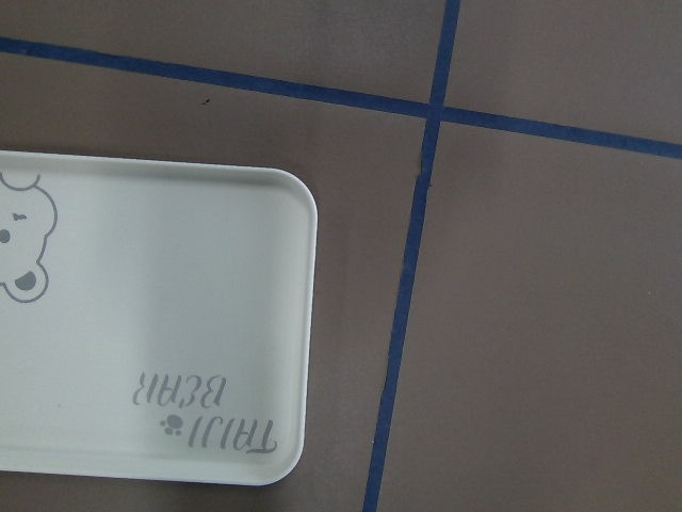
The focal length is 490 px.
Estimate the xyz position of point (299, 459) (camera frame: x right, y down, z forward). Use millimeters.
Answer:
(-31, 151, 362)

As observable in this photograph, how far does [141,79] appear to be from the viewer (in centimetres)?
34.2

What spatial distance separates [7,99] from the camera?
0.341 m

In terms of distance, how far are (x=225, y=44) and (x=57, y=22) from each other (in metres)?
0.117

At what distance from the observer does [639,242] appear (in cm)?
35.8

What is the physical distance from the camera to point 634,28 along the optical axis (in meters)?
0.347

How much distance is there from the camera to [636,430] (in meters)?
0.367

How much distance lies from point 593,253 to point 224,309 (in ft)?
0.884

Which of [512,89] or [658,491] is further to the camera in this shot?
[658,491]

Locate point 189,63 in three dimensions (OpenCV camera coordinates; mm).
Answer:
(-106, -133, 342)

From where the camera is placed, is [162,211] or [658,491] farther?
[658,491]

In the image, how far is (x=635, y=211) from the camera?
1.168 feet

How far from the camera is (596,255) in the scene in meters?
0.358

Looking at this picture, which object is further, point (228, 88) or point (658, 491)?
point (658, 491)

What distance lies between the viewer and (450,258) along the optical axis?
0.355m

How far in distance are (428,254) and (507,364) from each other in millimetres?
100

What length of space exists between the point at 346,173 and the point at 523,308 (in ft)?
0.531

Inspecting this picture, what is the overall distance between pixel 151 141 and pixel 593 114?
1.026 ft

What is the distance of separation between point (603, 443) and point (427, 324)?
0.161 m

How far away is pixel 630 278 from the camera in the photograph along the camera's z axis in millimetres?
359

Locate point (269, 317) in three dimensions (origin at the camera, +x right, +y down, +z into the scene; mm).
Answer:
(-52, 45, 353)
